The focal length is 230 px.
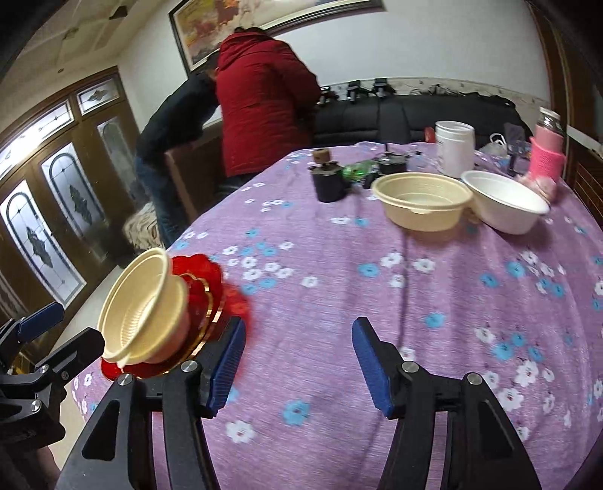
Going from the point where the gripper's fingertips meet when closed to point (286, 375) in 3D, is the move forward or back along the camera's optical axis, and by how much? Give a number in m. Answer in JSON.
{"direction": "forward", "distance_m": 0.062}

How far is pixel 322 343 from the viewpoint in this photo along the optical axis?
20.8 centimetres

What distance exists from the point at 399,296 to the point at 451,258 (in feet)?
0.291

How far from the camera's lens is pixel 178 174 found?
3.822 feet

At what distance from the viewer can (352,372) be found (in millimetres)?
178

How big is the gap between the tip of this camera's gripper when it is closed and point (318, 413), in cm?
9.3

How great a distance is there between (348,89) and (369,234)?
1.435 metres

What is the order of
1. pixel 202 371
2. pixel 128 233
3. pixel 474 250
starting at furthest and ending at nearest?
pixel 128 233, pixel 474 250, pixel 202 371

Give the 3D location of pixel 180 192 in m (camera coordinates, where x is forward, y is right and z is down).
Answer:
(1.264, -0.727, -0.423)

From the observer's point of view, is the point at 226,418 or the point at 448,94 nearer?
the point at 226,418

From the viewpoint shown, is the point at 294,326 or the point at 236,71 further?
the point at 236,71

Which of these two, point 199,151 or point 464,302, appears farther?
point 199,151

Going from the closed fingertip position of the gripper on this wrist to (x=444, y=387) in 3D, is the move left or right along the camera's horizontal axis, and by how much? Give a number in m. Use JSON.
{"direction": "right", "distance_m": 0.052}

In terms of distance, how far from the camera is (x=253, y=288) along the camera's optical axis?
0.287m

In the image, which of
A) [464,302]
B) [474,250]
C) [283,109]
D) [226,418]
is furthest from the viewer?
[283,109]

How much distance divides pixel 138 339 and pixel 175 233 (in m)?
1.468

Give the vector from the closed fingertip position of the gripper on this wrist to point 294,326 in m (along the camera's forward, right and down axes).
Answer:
(0.101, -0.004, 0.031)

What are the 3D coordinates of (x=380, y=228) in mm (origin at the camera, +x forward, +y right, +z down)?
(308, 116, -45)

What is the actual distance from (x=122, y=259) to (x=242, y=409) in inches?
113.55

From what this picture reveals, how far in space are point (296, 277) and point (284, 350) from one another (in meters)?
0.098

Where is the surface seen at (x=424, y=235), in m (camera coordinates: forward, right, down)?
(0.274, 0.169, -0.033)

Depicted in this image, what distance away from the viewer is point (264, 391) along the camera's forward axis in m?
0.182

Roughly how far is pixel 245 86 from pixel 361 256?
791 millimetres

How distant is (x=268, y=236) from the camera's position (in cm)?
36.9

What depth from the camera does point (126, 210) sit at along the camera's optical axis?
96.19 inches

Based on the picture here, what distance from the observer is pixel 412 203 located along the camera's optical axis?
232 mm

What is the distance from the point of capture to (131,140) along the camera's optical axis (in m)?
2.257
